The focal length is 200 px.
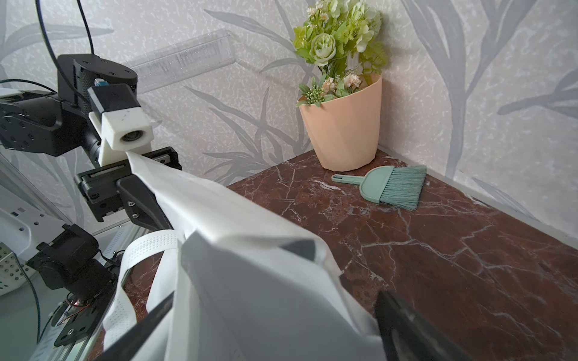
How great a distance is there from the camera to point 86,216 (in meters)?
0.688

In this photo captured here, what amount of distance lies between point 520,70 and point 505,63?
0.021 meters

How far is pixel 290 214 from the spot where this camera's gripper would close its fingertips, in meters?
0.375

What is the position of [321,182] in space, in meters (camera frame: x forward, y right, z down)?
(0.530, 0.103, 0.002)

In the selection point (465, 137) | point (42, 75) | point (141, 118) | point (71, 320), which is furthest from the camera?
point (42, 75)

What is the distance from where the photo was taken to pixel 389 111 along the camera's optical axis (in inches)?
21.08

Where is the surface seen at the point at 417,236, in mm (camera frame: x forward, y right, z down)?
(327, 217, 82)

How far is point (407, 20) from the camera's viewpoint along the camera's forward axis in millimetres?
399

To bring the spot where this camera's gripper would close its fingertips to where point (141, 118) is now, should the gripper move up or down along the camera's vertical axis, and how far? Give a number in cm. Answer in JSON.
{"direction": "up", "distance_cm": 10.6}

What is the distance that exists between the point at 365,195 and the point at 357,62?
320 mm

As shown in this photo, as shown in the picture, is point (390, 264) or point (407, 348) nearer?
point (407, 348)

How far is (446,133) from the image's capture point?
40.3 centimetres

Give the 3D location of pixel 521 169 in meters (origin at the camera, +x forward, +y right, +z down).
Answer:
(0.308, 0.363, -0.018)

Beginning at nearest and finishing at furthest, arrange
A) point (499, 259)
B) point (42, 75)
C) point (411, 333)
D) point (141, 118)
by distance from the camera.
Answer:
point (411, 333)
point (141, 118)
point (499, 259)
point (42, 75)

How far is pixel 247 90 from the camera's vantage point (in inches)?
25.60

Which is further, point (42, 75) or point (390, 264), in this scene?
point (42, 75)

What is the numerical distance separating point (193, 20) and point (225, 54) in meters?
0.106

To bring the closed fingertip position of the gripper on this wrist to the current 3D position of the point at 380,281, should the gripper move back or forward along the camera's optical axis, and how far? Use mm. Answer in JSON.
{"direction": "forward", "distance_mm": 195}

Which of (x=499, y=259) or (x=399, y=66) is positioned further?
(x=399, y=66)

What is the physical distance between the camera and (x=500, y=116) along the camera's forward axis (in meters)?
0.311

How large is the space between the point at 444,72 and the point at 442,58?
22 millimetres

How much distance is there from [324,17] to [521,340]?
0.557m

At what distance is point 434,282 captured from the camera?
268mm

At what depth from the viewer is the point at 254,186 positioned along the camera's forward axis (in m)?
0.623

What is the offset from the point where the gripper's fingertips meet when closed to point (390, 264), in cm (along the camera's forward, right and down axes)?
(20.9, 16.1, 6.5)

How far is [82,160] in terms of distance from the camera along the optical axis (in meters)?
0.618

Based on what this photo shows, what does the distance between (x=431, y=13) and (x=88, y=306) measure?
0.834 metres
